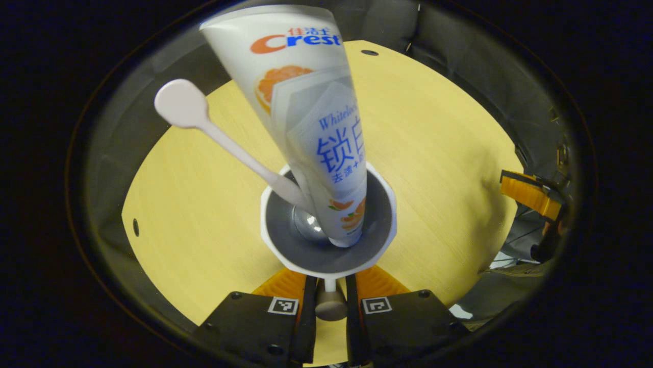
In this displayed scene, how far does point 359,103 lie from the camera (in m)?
0.21

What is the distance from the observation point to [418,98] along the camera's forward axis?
211mm

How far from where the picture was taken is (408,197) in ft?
0.58

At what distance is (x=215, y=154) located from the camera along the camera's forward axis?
0.664ft

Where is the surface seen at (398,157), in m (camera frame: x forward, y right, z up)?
(0.189, 0.091, 0.041)

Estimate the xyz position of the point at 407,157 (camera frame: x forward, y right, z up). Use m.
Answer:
(0.189, 0.104, 0.041)

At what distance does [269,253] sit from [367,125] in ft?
0.73

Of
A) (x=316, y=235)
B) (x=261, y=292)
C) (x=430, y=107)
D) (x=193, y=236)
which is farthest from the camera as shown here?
(x=430, y=107)

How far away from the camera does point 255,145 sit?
0.660ft

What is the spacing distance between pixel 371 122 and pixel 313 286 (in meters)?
0.22

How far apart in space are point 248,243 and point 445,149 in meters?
0.31

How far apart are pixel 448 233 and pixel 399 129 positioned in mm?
178

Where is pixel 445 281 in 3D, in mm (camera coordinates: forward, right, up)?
(149, 178, -162)

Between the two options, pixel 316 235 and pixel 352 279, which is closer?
pixel 352 279

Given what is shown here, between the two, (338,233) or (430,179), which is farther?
(430,179)

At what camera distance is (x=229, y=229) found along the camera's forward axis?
0.583 feet

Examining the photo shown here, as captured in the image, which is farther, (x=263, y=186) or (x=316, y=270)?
(x=263, y=186)

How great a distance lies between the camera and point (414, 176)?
7.22 inches

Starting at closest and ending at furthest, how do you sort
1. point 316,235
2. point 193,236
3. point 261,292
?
point 261,292
point 316,235
point 193,236

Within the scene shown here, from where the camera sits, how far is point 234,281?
0.528 feet

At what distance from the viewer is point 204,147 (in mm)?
206

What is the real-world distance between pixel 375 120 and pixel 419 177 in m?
0.11

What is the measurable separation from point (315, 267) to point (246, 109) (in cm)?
27.2
